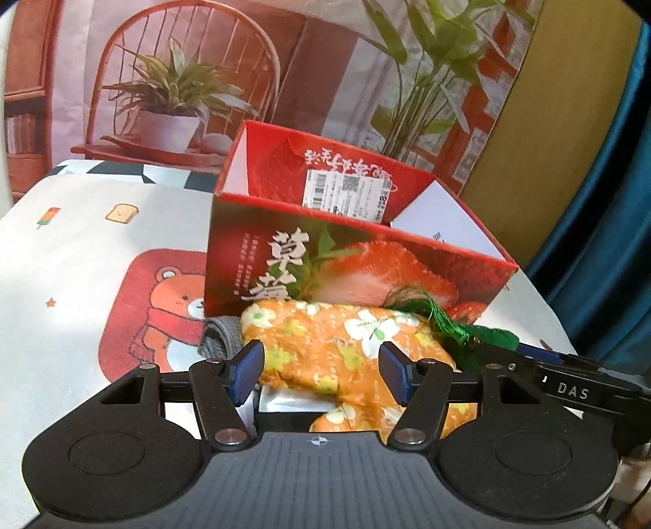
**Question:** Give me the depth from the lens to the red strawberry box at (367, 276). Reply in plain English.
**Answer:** I'd estimate 25.4 cm.

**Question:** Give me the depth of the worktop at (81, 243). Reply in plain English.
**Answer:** I'd estimate 27.3 cm.

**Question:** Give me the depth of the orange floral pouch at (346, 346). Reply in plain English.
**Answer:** I'd estimate 21.4 cm.

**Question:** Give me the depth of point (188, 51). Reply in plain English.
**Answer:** I'd estimate 42.9 cm.

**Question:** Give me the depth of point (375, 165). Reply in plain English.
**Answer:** I'd estimate 41.9 cm.

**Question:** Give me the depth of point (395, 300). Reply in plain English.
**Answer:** I'd estimate 28.0 cm.

